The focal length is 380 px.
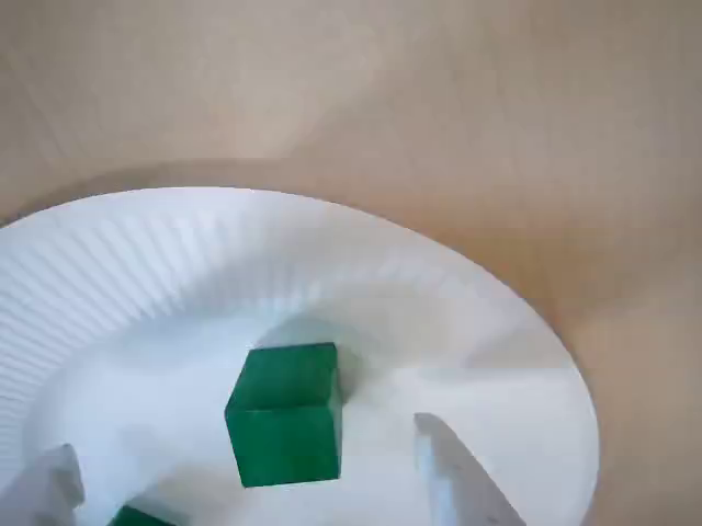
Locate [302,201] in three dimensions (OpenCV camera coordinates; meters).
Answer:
(-0.004, -0.018, 0.079)

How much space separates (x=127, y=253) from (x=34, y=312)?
0.029 m

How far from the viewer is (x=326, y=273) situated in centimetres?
8.9

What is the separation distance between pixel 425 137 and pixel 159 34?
0.181 ft

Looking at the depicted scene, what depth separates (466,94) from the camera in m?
0.077

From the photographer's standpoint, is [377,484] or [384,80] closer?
[384,80]

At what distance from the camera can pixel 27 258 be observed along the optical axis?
0.277ft

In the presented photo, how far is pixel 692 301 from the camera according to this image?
10.0 cm

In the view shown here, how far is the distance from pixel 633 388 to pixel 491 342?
0.171 ft

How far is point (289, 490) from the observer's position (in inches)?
4.86

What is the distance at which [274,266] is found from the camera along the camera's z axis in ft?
0.290

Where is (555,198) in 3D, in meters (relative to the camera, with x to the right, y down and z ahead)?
(0.054, -0.020, 0.087)

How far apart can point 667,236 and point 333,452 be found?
9.5 cm

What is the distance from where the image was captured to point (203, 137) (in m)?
0.079

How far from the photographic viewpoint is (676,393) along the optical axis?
114mm

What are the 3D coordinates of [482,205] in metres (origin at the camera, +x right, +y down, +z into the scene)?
(0.037, -0.019, 0.087)

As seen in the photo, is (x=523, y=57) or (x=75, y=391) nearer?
(x=523, y=57)

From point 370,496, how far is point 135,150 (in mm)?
120

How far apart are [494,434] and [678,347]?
57 mm

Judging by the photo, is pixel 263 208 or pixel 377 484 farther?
pixel 377 484

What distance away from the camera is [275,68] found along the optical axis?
74 millimetres
